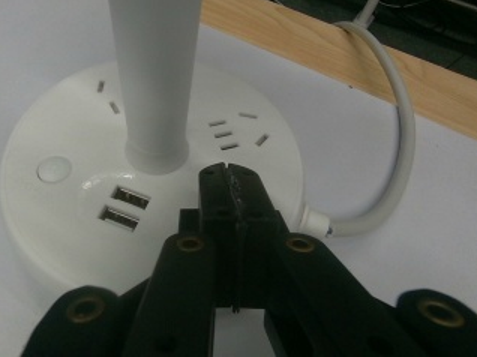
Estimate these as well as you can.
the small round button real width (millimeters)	12
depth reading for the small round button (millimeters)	118
